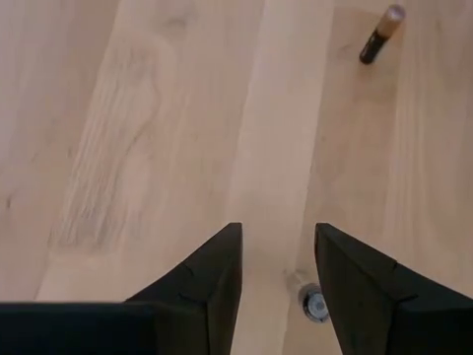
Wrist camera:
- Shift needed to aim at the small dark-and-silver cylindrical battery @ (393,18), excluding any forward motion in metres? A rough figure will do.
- 0.06 metres to the right / 0.08 metres up
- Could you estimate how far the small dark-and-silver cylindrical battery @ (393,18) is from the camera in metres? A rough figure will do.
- 0.16 metres
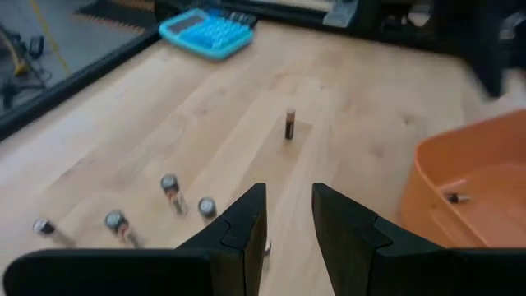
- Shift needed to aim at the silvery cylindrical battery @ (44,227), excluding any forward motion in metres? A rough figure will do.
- 0.19 metres to the left / 0.07 metres down
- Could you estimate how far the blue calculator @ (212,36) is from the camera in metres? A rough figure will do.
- 0.47 metres
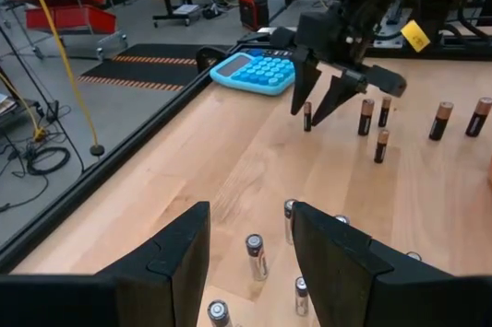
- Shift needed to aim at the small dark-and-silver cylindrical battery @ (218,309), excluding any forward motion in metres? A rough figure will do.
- 0.02 metres to the left / 0.11 metres down
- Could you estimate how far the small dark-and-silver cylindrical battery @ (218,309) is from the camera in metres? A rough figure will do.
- 0.21 metres
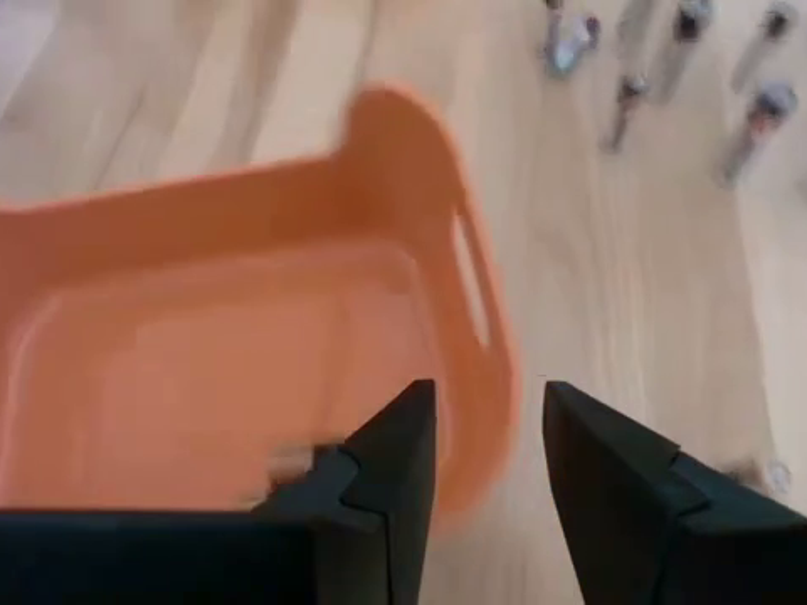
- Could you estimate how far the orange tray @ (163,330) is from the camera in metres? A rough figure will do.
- 0.23 metres
